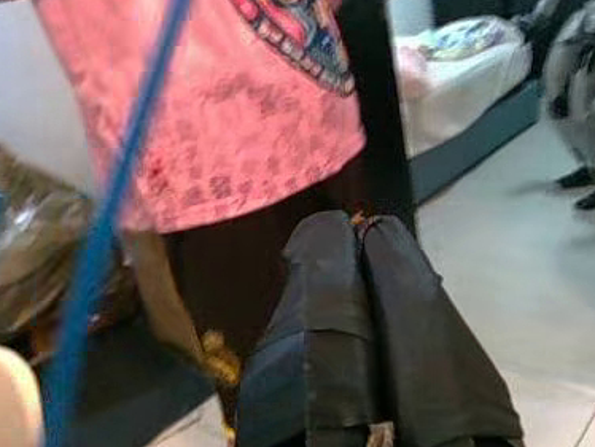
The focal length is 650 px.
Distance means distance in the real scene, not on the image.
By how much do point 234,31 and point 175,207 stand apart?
196mm

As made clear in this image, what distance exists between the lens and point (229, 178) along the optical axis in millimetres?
671

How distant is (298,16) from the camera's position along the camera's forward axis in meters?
0.69

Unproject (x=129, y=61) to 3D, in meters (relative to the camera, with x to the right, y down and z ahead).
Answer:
(-0.173, -0.167, 0.645)

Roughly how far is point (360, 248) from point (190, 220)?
608mm

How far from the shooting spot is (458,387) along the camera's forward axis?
2.60 inches

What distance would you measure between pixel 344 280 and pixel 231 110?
0.59 metres

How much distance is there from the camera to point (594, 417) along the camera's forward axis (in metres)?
1.20

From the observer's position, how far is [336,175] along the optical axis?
0.75 m

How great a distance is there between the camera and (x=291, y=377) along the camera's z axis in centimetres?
6.8

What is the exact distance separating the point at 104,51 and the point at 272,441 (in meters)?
0.65

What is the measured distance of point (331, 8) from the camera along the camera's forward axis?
0.75 metres

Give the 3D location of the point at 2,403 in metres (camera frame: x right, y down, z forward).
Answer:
(-0.219, 0.132, 0.483)

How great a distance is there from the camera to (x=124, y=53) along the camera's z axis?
643mm

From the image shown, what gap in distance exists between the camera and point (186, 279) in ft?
2.38

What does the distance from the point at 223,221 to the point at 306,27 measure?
9.08 inches

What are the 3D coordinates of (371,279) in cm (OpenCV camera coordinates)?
(0.9, 0.7, 8.2)
